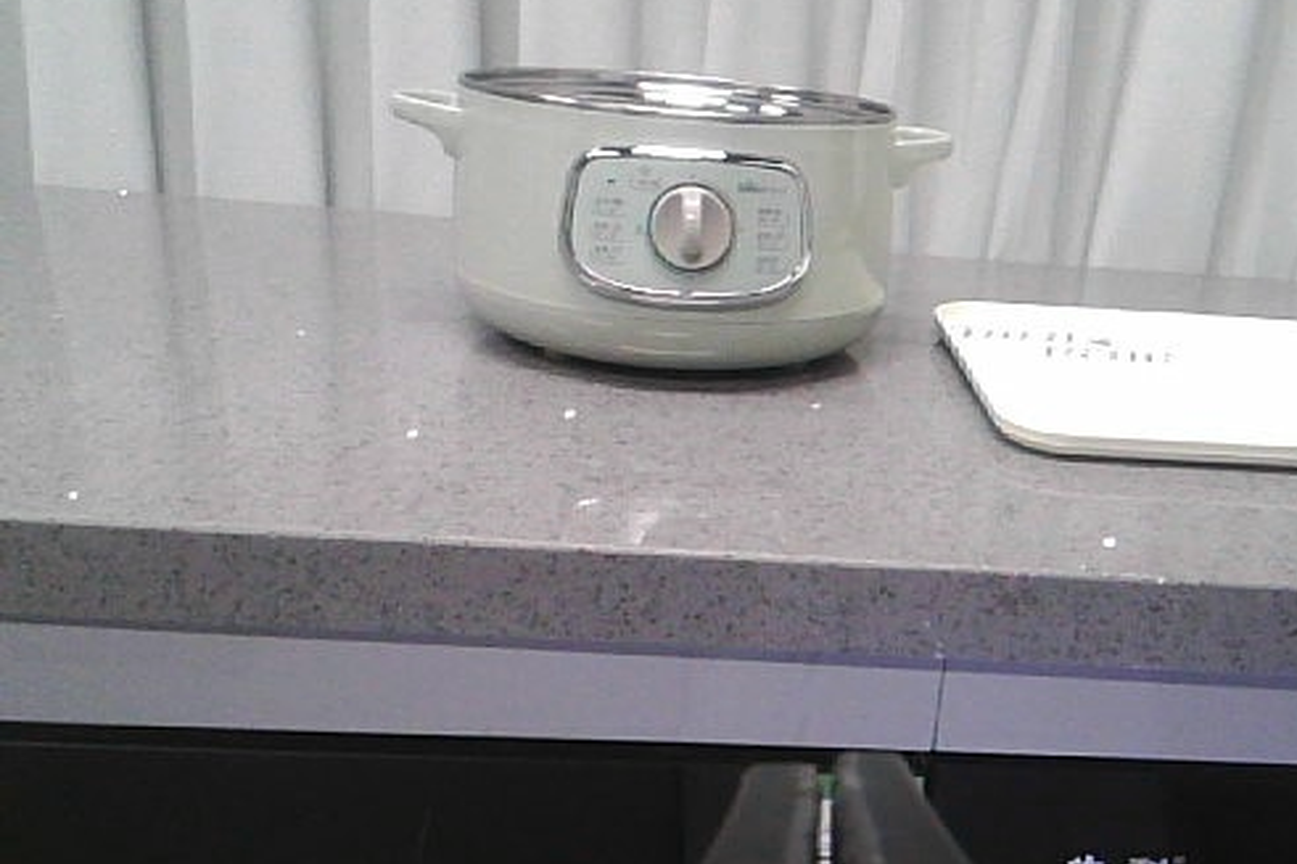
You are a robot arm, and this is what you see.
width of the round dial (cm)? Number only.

4.0

